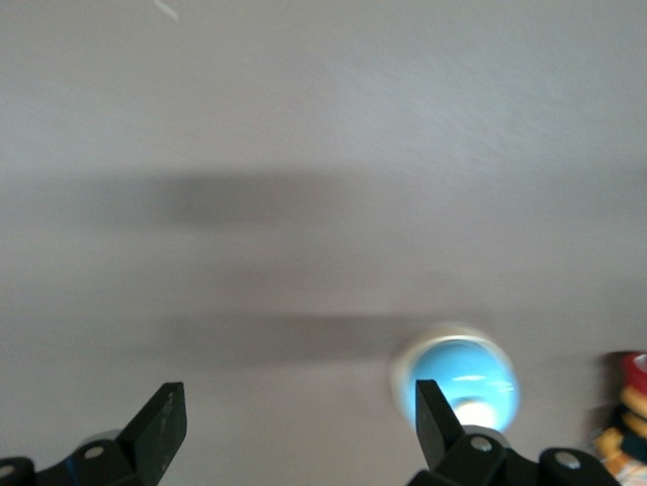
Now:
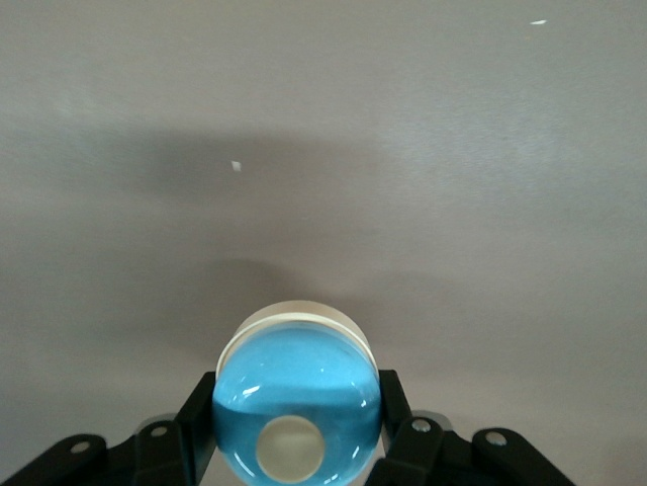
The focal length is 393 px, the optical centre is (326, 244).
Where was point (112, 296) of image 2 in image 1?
[60, 174]
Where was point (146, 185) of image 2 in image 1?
[80, 46]
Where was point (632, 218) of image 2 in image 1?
[599, 21]
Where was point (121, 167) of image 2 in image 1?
[52, 28]
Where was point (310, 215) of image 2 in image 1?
[253, 59]
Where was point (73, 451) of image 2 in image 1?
on the gripper
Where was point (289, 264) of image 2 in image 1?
[237, 117]
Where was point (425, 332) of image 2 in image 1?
[389, 179]
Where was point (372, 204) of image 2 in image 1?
[315, 38]
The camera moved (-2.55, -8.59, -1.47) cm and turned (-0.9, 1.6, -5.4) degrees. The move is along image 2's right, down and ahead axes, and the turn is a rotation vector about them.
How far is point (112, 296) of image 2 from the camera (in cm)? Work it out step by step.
In image 1: (60, 174)
Lens distortion: small
With the camera's turn undone = (60, 174) rotated by (0.9, -1.6, 5.4) degrees = (51, 140)
Disparity in y = 140 - 296 = -156 px
Pixels from centre = 140 - 244 = -104 px
Depth = (focal length * move down - pixels from centre * move ahead) / disparity = (393 * (-8.59) - (-104) * (-1.47)) / (-156) = (-3375.87 - 152.88) / (-156) = -3528.75 / (-156) = 22.6 cm
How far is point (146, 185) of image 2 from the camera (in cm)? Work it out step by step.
In image 1: (80, 46)
Lens distortion: small
With the camera's turn undone = (80, 46) rotated by (0.9, -1.6, 5.4) degrees = (83, 11)
Disparity in y = 11 - 185 = -174 px
Pixels from centre = 11 - 244 = -233 px
Depth = (focal length * move down - pixels from centre * move ahead) / disparity = (393 * (-8.59) - (-233) * (-1.47)) / (-174) = (-3375.87 - 342.51) / (-174) = -3718.38 / (-174) = 21.4 cm
